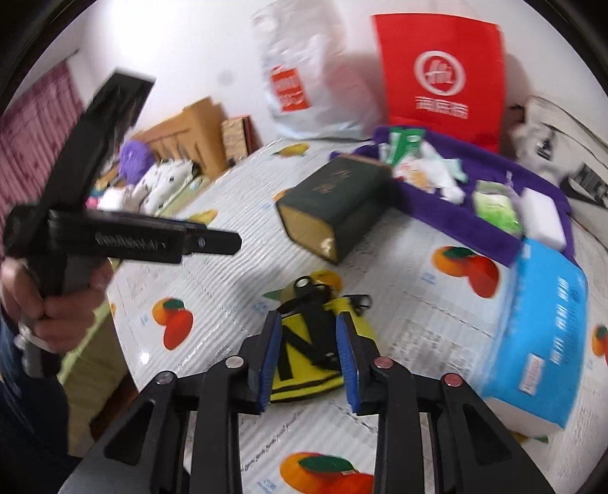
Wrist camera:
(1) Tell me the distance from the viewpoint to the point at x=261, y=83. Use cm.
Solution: The depth is 60.0 cm.
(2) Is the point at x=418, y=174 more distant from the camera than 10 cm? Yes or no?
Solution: Yes
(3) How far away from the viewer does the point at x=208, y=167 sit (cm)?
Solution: The camera is 95.9 cm from the point at x=208, y=167.
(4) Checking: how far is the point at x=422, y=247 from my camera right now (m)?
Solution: Looks like 0.237 m.
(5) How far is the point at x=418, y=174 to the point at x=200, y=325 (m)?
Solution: Roughly 0.336 m.
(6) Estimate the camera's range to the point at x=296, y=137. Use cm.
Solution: I'd estimate 48.8 cm.
